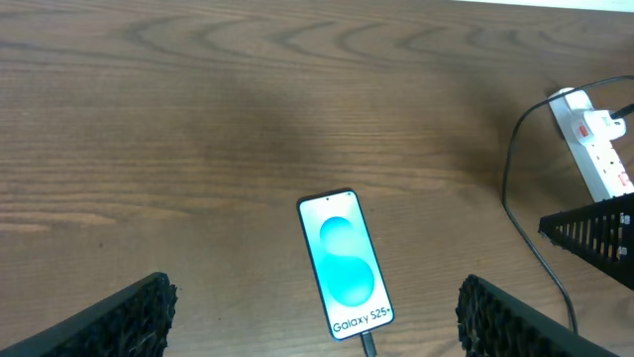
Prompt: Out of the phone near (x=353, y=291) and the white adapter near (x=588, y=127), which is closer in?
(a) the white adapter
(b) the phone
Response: (b) the phone

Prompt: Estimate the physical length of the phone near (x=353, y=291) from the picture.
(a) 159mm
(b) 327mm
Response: (a) 159mm

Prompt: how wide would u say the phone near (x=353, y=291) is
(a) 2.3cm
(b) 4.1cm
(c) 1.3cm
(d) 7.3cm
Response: (d) 7.3cm

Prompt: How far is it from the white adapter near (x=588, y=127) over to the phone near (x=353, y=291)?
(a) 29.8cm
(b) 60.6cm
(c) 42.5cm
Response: (c) 42.5cm

